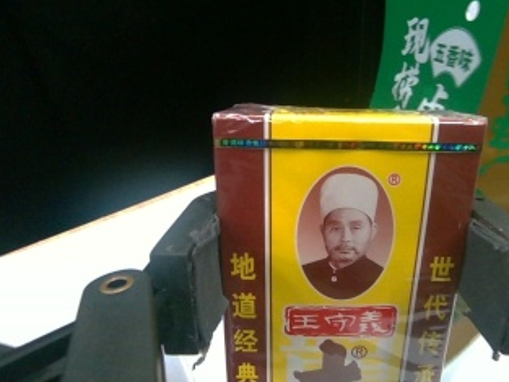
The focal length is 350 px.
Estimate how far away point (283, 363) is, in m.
0.091
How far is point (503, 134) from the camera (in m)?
0.146
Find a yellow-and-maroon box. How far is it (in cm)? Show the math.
Position in the image: (347, 182)
Edge pixels: (221, 246), (464, 246)
Size in pixels = 464 − 221 = 243 px
True size ≈ 5.7 cm
Distance from the camera = focal length × true size ÷ size in pixels = 350 × 5.7 ÷ 243 = 8.2 cm
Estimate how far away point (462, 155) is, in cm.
7.7
